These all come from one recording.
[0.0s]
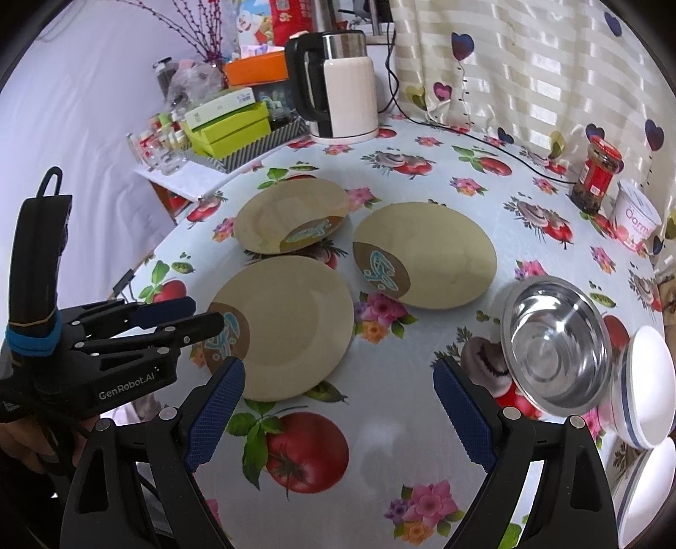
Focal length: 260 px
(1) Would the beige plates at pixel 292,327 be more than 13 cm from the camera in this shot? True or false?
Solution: true
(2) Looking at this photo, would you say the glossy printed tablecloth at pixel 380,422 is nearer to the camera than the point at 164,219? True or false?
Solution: true
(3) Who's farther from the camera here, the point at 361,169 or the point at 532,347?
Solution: The point at 361,169 is deeper.
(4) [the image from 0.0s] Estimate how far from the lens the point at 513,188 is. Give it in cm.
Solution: I'd say 33 cm.
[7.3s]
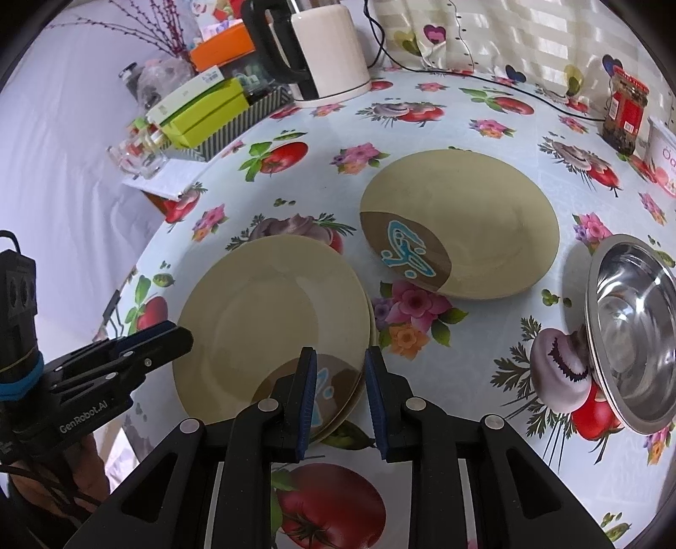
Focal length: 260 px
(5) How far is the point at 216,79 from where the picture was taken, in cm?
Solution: I'd estimate 31 cm.
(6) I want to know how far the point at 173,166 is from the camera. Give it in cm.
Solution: Maybe 45 cm.
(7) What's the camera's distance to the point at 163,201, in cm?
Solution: About 81 cm from the camera.
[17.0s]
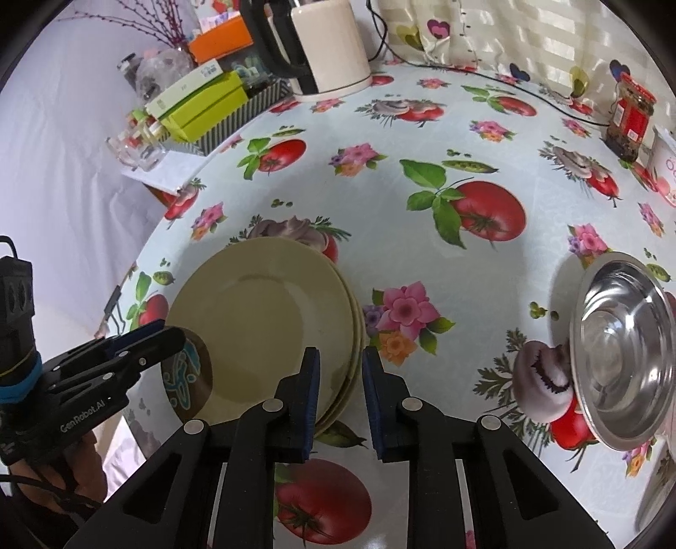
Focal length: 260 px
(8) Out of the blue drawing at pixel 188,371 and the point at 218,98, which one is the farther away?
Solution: Looks like the point at 218,98.
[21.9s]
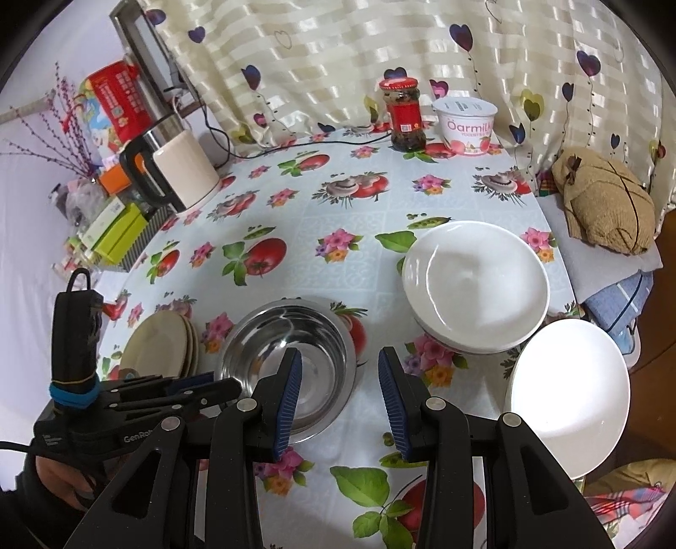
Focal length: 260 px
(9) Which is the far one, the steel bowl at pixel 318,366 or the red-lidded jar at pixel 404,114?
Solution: The red-lidded jar is more distant.
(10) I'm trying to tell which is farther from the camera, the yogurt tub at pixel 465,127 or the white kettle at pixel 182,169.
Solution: It's the white kettle.
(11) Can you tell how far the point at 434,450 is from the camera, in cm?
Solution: Somewhere near 6 cm.
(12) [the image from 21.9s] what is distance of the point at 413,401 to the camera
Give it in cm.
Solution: It's 8 cm away.
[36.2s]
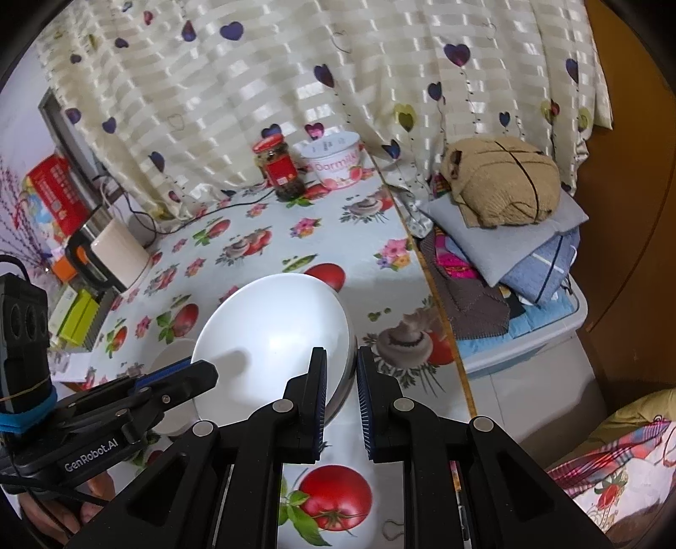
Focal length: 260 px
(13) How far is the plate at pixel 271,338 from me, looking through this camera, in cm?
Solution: Estimated at 18 cm.
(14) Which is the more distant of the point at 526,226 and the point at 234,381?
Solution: The point at 526,226 sits farther back.
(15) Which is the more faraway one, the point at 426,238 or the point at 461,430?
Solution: The point at 426,238 sits farther back.
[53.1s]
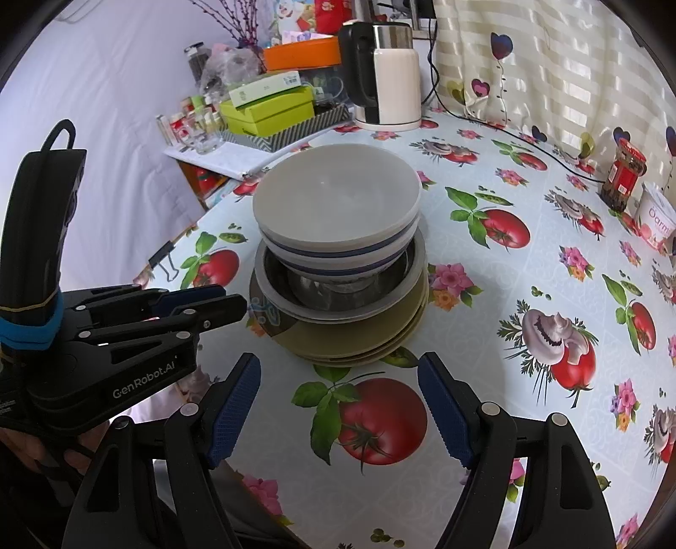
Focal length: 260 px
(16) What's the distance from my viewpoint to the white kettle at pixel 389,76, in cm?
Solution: The camera is 35 cm from the white kettle at pixel 389,76.
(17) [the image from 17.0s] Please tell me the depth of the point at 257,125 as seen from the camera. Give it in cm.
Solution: 36 cm, roughly.
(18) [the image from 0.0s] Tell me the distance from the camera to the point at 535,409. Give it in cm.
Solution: Roughly 15 cm.
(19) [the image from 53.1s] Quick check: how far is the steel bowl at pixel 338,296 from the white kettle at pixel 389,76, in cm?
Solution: Looks like 43 cm.
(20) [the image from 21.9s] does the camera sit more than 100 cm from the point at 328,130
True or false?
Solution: false
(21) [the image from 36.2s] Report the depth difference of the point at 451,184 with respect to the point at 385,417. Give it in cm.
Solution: 43 cm farther.
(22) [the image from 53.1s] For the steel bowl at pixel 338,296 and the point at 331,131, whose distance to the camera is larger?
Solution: Probably the point at 331,131.
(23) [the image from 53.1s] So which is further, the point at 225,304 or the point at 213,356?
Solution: The point at 213,356 is the farther one.
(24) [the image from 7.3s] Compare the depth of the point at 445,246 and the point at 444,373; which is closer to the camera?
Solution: The point at 444,373.
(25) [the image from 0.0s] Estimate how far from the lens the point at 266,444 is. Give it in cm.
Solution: Roughly 17 cm.
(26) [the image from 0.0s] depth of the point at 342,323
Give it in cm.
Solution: 22 cm.
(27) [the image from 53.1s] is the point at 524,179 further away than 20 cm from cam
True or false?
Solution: true
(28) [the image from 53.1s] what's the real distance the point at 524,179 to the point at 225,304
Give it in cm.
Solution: Around 44 cm.
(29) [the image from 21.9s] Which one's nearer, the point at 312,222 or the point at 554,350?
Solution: Pretty sure it's the point at 554,350.
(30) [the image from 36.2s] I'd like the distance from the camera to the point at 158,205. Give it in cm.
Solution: The camera is 57 cm from the point at 158,205.
